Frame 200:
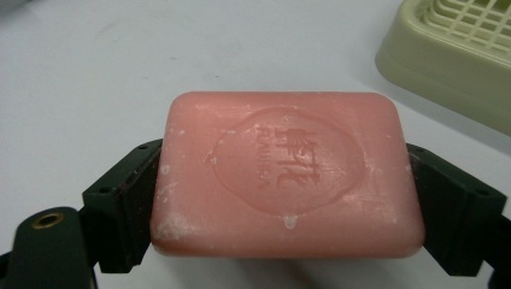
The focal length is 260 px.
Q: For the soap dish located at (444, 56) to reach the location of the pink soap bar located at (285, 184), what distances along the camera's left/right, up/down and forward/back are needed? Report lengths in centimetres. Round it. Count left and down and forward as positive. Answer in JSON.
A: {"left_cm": 8, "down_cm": 5, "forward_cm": -5}
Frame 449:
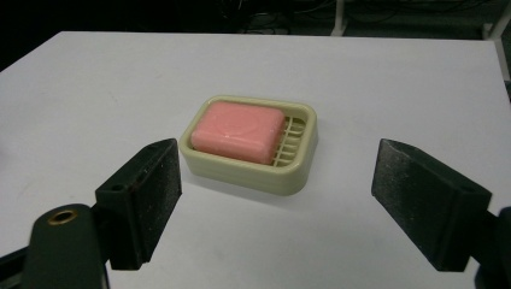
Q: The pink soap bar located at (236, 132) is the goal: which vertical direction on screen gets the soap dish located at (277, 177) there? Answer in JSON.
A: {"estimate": "up"}
